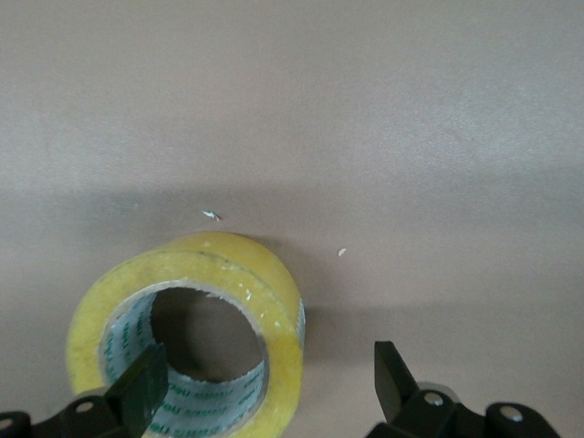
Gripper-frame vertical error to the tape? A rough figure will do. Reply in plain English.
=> Moving 4cm up aligns it.
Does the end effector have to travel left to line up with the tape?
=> yes
